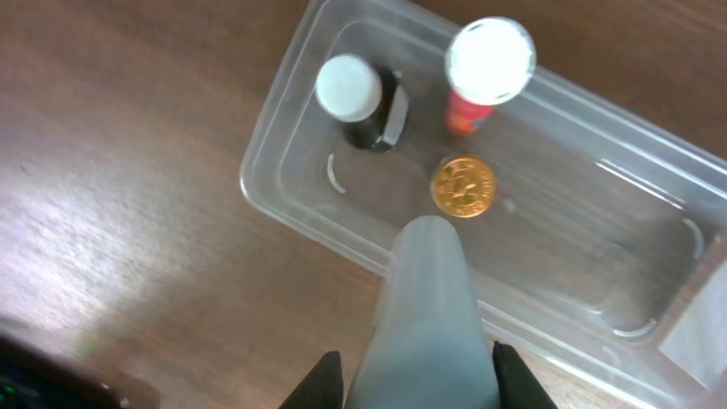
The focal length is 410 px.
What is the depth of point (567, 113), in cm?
22.5
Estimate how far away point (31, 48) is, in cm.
33.4
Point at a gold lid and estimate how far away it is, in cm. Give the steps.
Pixel: (464, 182)
Edge pixels: (431, 186), (495, 186)
Apparent size = 495 - 431 = 64 px
True size ≈ 4.0 cm
Distance = focal length × true size / apparent size = 410 × 4.0 / 64 = 25.6 cm
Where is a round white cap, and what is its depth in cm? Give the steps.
Pixel: (349, 83)
Edge pixels: (324, 64), (372, 112)
Apparent size = √((372 - 324)² + (112 - 64)²) = 68 px
True size ≈ 3.2 cm
Distance = focal length × true size / apparent size = 410 × 3.2 / 68 = 19.3 cm
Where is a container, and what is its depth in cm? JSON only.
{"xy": [624, 237], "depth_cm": 30.6}
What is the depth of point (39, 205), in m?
0.352
